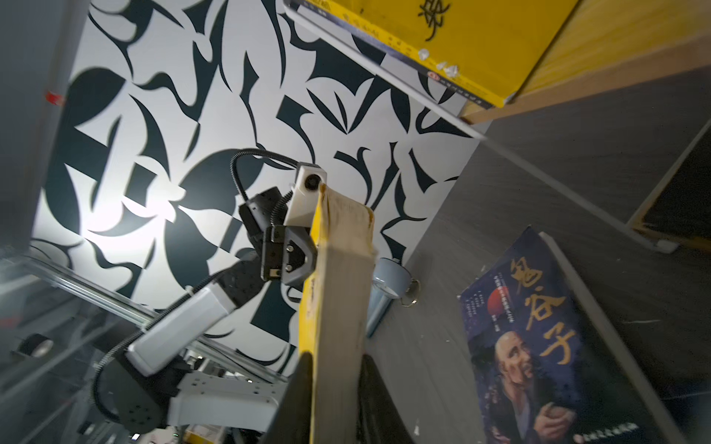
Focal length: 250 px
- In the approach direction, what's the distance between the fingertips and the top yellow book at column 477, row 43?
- Roughly 3.8 in.
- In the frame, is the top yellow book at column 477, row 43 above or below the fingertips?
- Above.
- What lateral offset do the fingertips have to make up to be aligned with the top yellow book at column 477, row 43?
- 2.8 in to the right.
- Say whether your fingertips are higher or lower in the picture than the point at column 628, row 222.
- Lower.
